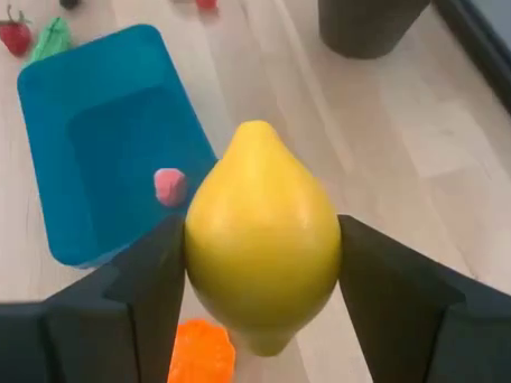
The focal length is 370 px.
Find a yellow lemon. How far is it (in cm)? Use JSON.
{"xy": [262, 236], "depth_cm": 8.8}
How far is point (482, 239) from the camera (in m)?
0.29
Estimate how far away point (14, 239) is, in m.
0.32
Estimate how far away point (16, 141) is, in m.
0.36
